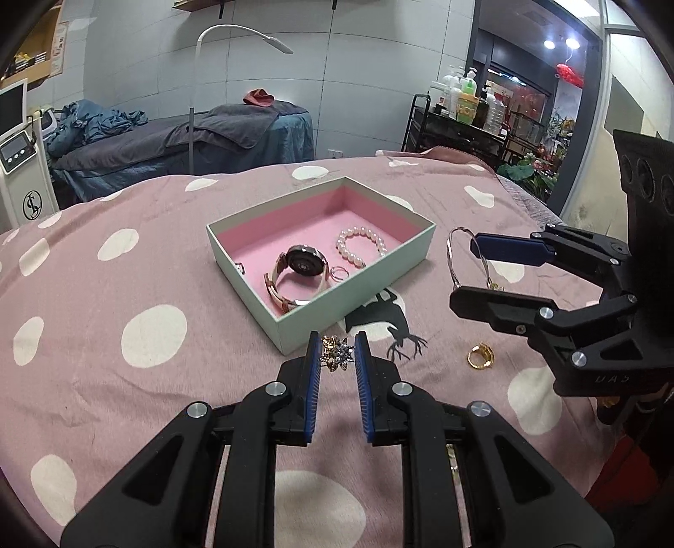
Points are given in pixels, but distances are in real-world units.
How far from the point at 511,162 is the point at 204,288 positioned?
503.0 centimetres

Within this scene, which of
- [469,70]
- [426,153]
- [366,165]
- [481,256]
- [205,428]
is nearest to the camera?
[205,428]

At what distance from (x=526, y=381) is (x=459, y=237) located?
21.3 centimetres

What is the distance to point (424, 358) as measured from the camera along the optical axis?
0.196m

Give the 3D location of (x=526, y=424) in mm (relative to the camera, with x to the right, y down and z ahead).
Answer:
(151, 121, 136)

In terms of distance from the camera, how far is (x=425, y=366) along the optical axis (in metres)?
0.190

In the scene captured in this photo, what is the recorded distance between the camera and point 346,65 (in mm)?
1041

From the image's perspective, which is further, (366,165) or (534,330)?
(366,165)

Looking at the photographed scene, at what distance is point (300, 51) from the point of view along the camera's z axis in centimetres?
100.3

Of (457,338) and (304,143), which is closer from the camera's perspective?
(457,338)

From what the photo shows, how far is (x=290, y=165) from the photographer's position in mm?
493

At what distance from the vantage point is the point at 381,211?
1.035ft

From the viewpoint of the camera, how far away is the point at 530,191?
1844 mm

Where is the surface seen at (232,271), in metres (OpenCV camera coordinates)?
(-0.088, -0.001, 0.208)

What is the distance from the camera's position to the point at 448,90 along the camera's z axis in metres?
0.772

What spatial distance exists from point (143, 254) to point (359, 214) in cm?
29.2

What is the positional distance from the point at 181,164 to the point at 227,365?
0.884 m
